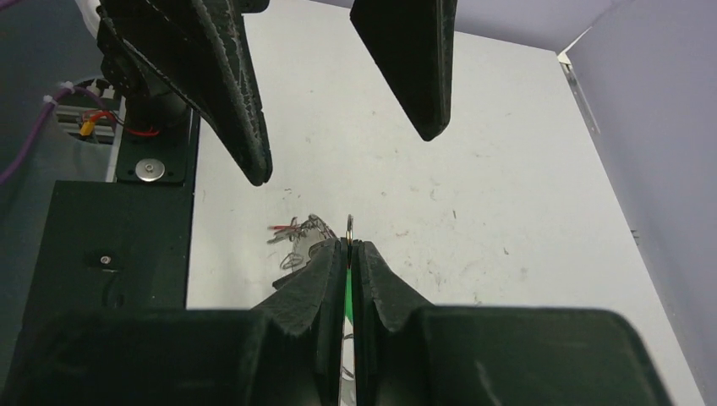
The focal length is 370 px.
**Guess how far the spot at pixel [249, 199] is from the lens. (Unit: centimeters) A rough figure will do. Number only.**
44

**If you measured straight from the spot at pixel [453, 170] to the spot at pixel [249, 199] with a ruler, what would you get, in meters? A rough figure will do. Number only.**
0.31

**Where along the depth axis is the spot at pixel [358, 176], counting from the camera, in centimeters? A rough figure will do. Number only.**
50

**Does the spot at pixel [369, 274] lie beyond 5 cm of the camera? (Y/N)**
Y.

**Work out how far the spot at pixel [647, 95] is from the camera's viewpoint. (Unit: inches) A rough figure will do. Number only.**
26

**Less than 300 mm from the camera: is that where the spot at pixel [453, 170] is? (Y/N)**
N.

